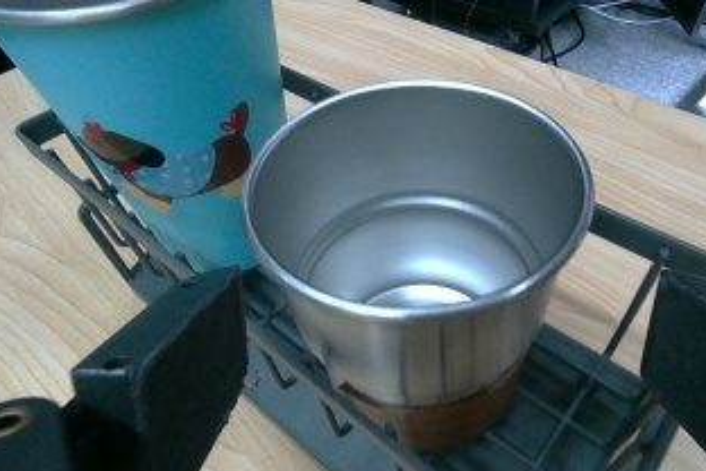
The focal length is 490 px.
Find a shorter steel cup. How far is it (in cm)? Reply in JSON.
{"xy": [422, 243], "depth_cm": 17.9}
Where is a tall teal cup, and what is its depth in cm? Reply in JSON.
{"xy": [159, 112], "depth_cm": 13.5}
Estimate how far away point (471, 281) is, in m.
0.177
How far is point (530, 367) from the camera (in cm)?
18.0
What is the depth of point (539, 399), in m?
0.174
